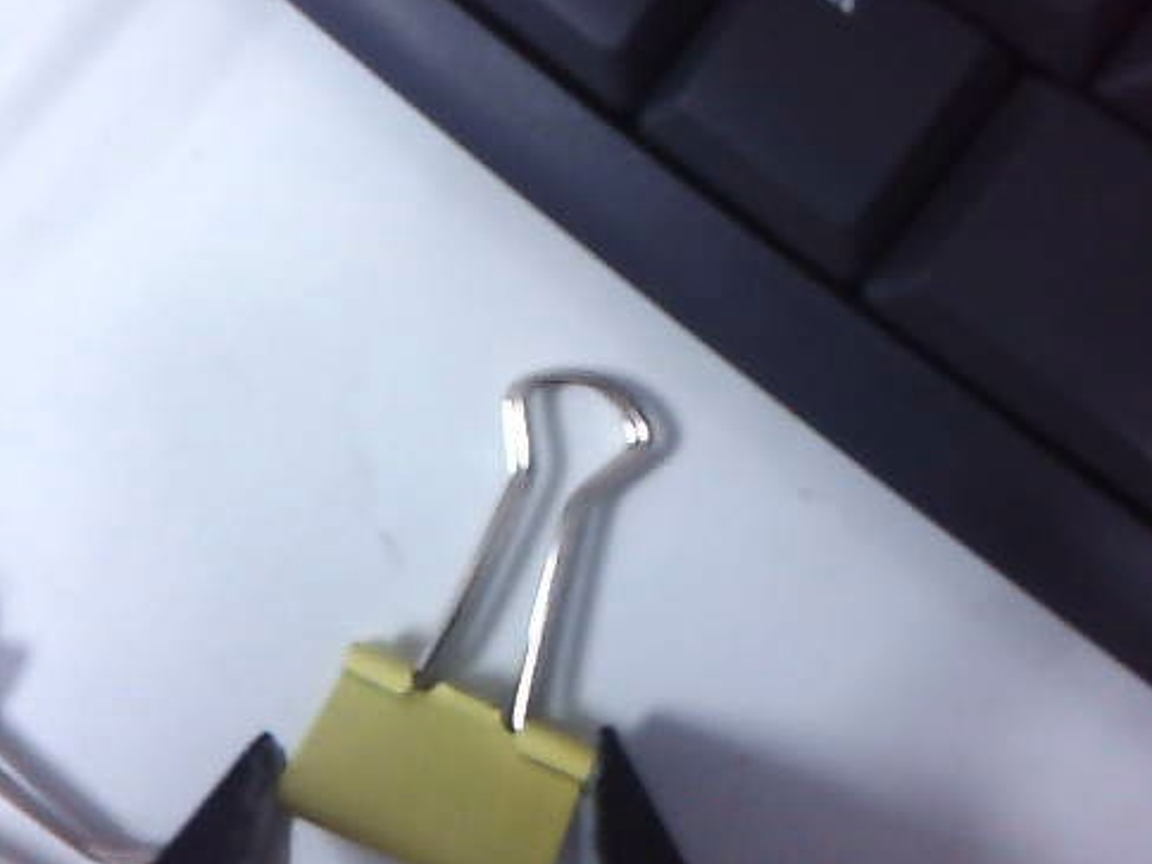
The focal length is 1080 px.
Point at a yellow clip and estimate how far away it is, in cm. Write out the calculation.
Position in the image: (412, 765)
Opposite edges: (402, 858), (622, 390)
Size in pixels = √((622 - 402)² + (858 - 390)²) = 517 px
Real size ≈ 4.7 cm
Distance = focal length · real size / size in pixels = 1080 · 4.7 / 517 = 9.8 cm
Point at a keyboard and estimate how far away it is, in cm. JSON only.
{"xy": [893, 63], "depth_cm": 8.6}
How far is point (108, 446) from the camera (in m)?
0.112
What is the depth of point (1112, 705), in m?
0.101
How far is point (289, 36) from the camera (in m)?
0.114
